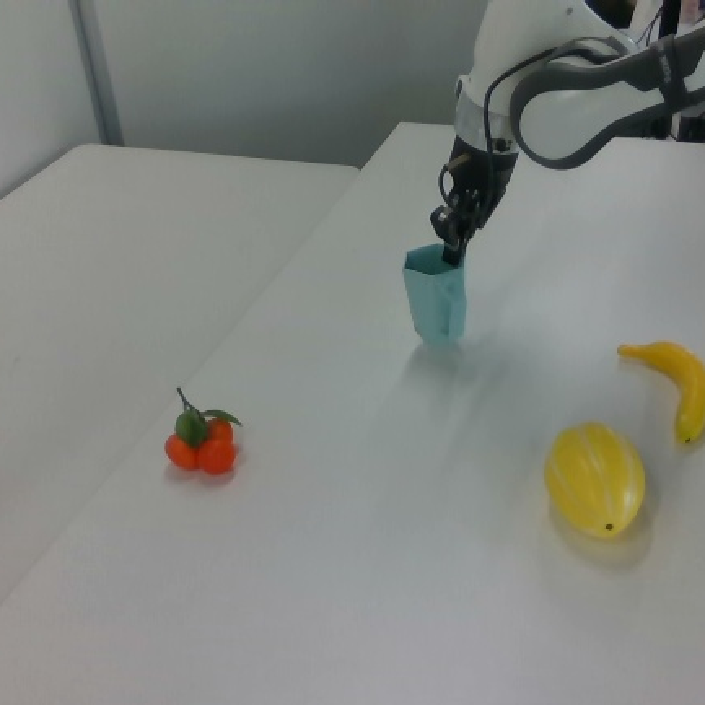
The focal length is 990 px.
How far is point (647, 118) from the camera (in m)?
0.908
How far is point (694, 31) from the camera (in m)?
0.866
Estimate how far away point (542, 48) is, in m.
1.002
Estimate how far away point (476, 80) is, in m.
1.053
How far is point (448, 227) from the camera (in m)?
1.148
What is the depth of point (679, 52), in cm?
86.8
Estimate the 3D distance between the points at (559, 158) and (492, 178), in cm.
16.5
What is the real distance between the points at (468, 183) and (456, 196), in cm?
2.5
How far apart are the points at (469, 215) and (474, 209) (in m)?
0.013
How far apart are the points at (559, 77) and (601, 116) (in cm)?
5.4
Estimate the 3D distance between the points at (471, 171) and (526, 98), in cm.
17.8
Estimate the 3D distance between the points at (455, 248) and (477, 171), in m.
0.125
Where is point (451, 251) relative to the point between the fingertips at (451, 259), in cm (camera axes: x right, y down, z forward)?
-0.3, -0.6, -2.7
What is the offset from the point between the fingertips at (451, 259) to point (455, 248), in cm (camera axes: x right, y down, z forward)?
0.1, -1.0, -3.2
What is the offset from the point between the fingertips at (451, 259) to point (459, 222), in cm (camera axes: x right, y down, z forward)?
0.3, -3.7, -5.9
